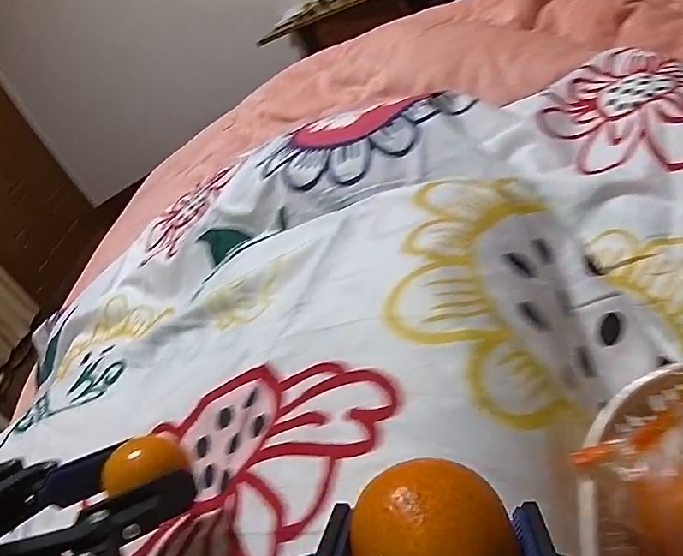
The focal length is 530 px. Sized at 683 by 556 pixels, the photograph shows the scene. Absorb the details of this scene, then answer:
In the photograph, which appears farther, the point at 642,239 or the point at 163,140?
the point at 163,140

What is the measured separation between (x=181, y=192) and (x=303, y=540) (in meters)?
0.998

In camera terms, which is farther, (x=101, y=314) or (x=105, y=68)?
(x=105, y=68)

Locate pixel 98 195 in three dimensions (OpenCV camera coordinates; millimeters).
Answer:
(-1947, -723, 3889)

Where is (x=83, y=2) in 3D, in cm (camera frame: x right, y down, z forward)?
(-173.8, -185.9, 282.2)

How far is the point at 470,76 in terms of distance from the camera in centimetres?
67.4

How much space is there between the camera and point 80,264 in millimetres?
3623

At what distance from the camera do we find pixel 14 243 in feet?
10.530

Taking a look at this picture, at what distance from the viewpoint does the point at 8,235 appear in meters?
3.174

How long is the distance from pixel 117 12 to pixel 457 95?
3229 millimetres

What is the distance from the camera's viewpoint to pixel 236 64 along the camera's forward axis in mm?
2990

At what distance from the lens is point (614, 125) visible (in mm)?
399

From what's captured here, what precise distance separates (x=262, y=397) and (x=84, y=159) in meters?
4.053

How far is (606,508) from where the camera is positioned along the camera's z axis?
184 mm

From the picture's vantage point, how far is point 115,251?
1244 mm

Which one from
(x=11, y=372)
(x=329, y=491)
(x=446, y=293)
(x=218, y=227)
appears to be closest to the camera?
(x=329, y=491)

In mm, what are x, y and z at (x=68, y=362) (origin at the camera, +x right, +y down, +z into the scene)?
(-383, 97, 655)

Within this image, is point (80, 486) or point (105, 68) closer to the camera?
point (80, 486)

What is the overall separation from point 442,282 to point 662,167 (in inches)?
8.77

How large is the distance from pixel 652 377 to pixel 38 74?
4.182 m

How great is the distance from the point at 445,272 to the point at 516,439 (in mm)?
101

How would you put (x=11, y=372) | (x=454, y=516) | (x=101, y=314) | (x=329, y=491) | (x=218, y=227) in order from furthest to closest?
(x=11, y=372)
(x=101, y=314)
(x=218, y=227)
(x=329, y=491)
(x=454, y=516)

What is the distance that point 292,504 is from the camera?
0.653ft
